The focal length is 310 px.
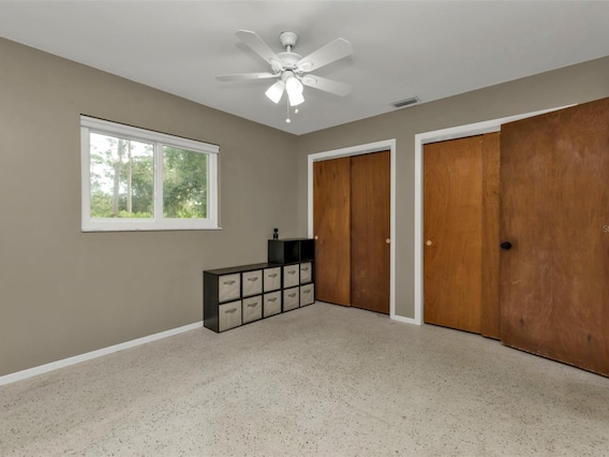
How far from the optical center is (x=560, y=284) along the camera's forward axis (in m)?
2.55

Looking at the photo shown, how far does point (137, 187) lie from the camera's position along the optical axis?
302cm

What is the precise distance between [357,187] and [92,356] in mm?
3404

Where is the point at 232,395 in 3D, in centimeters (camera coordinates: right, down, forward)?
(-49, 112, 208)

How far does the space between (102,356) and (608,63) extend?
4801mm

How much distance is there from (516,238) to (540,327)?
0.76 m

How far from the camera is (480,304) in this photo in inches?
127

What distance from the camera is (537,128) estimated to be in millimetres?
2680

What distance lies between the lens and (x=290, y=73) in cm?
215

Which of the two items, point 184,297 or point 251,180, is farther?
point 251,180

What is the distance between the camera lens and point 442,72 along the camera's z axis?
2752 mm

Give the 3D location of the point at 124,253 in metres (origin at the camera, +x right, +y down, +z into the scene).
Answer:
(-1.66, 0.23, 2.84)

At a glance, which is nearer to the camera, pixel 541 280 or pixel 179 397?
pixel 179 397

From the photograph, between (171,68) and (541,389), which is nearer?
(541,389)

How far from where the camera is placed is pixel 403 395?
2102 mm

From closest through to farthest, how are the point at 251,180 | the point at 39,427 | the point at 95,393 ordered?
the point at 39,427 → the point at 95,393 → the point at 251,180

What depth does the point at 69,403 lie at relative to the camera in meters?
1.97

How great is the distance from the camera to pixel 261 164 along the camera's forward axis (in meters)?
4.12

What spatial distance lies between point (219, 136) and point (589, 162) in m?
3.43

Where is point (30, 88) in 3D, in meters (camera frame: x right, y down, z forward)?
(-2.08, -1.06, 2.31)

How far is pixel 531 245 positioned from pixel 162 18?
3.31m

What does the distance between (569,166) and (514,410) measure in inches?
74.0

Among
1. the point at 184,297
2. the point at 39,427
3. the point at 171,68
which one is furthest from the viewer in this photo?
the point at 184,297
